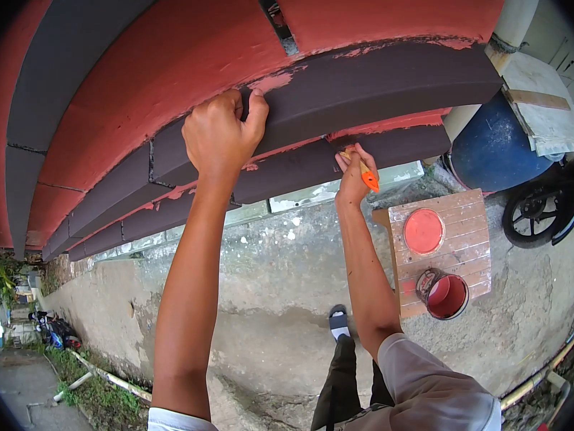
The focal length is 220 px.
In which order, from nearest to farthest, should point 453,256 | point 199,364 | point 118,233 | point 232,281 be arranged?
point 199,364 < point 453,256 < point 118,233 < point 232,281

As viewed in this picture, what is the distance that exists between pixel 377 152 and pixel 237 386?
1.78m

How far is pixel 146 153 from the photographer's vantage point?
1.135ft

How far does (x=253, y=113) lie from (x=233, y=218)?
2.328 feet

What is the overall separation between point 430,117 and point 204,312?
620 millimetres

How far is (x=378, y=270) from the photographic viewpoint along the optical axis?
37.3cm

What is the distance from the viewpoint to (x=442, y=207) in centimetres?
69.6

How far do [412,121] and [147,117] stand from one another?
57.0 centimetres

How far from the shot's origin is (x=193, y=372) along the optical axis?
0.618 ft

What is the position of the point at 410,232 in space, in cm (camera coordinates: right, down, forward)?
(46.3, 6.3, 73.1)

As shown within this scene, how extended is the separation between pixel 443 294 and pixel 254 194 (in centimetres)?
77.4

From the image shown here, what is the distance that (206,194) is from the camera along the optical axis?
0.840 feet

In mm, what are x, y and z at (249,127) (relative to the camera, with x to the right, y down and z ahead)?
(-44, -102, 240)

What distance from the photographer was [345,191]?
1.380 feet

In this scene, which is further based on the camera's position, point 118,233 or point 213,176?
point 118,233

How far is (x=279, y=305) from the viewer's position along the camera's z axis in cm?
135.1

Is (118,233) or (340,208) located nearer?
(340,208)

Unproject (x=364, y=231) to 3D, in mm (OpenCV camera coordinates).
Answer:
(148, 30, 401)

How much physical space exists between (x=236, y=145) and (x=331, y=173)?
0.32m

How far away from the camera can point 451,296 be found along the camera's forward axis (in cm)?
61.0

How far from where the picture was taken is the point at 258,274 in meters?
1.40

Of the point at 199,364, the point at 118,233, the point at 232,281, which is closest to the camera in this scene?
the point at 199,364

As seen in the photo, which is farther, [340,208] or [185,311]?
[340,208]
